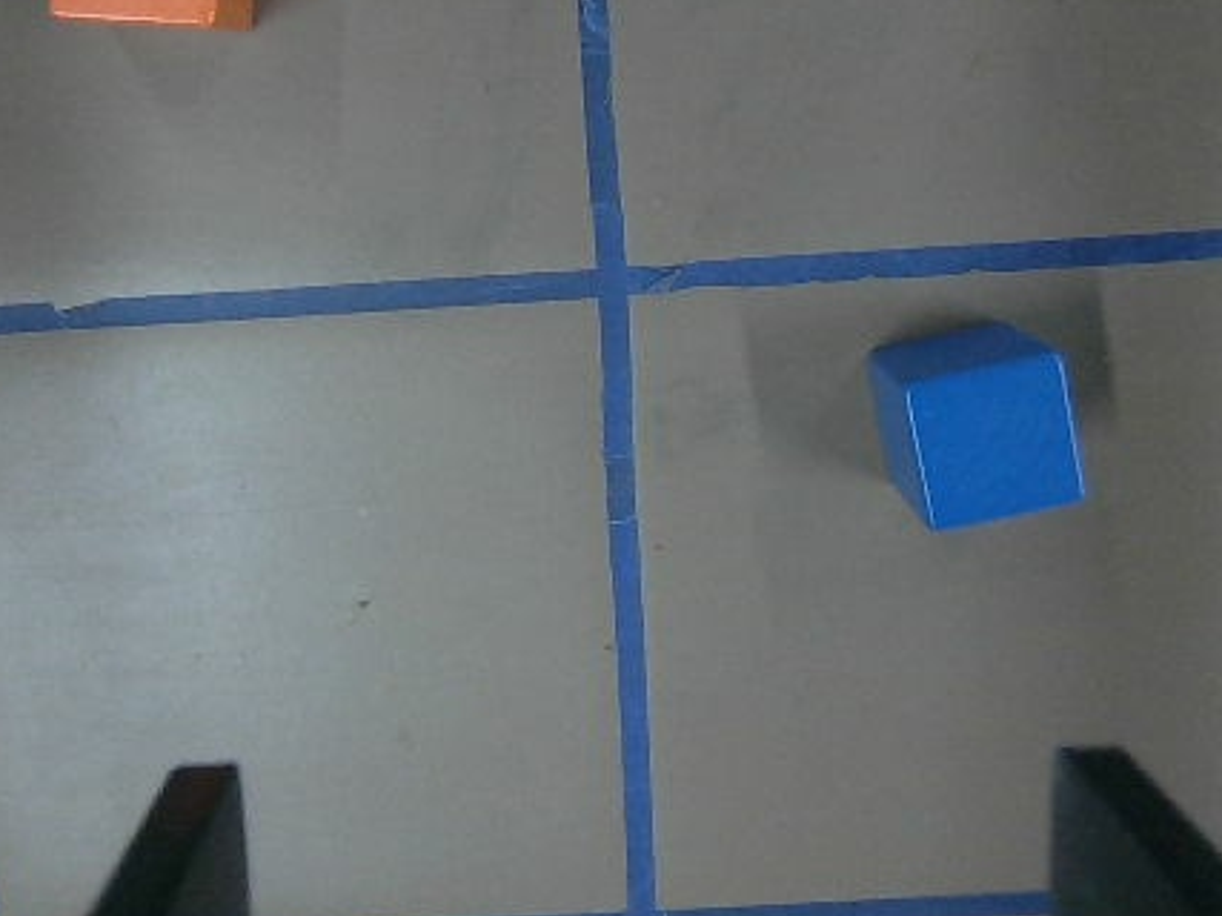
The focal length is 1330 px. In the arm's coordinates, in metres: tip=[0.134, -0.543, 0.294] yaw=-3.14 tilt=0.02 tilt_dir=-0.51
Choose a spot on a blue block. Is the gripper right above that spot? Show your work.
Blue block: at (977, 419)
Going straight down, the gripper lands at: (595, 388)
Error right in the image ≈ 0.115 m
Error up in the image ≈ -0.003 m
Image right, in the arm's axes = (cos(yaw), sin(yaw)) = (cos(-3.14), sin(-3.14)) = (-1.000, -0.002)
Image up, in the arm's axes = (-sin(yaw), cos(yaw)) = (0.002, -1.000)
Move = error right * image right + error up * image up = 0.115 * (-1.000, -0.002) + (-0.003) * (0.002, -1.000) = (-0.115, 0.003) m
Goal = tip + move = (0.134, -0.543) + (-0.115, 0.003) = (0.019, -0.540) m
Length of the move = sqrt((-0.115)^2 + 0.003^2) = 0.115 m
Lined up (within 0.02 m)? 0.115 >= 0.02, so no
